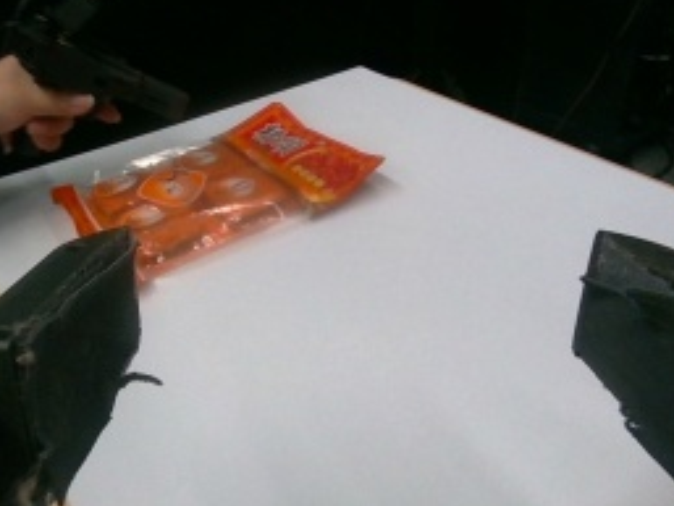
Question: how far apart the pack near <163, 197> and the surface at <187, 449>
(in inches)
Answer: 9.1 in

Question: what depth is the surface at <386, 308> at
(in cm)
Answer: 38.9 cm

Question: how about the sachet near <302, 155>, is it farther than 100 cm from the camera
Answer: No

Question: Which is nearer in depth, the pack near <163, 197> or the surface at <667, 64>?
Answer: The pack near <163, 197>

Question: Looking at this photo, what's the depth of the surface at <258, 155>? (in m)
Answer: 0.548 m

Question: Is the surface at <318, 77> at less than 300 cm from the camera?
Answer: Yes

